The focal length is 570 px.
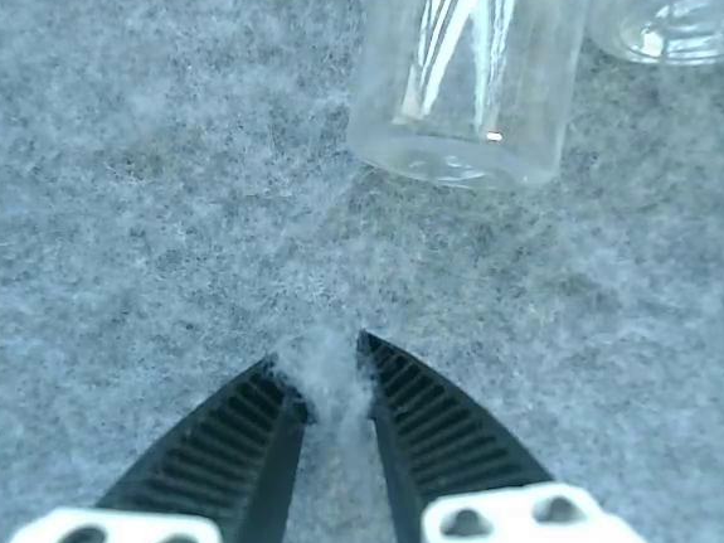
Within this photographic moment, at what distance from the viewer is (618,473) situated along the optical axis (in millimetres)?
129

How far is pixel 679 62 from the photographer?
0.131 metres

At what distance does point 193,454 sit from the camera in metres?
0.094

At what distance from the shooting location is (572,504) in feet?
0.253

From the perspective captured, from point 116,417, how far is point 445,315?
8.2cm

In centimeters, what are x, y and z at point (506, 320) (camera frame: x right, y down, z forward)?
(3.3, 1.1, 13.1)

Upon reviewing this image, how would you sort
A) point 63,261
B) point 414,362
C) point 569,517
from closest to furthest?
point 569,517, point 414,362, point 63,261

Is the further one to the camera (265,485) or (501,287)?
(501,287)

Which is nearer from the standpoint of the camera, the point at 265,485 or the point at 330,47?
the point at 265,485

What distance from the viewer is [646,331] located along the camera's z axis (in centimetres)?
13.0

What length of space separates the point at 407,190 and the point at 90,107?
0.080m

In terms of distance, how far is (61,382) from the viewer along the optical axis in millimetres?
137

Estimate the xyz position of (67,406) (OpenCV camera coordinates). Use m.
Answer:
(-0.071, 0.033, 0.137)

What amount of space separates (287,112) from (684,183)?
0.092 metres

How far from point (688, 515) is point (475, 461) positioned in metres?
0.069

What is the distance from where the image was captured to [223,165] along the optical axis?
0.136 m

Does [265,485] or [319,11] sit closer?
[265,485]

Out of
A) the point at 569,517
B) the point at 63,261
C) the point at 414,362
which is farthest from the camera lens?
the point at 63,261

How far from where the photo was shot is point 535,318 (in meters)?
0.131

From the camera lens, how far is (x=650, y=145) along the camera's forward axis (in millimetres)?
131

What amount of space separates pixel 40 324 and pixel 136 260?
0.028 metres

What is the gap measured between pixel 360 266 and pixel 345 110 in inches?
1.47

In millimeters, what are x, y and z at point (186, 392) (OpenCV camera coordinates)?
(-42, 29, 135)
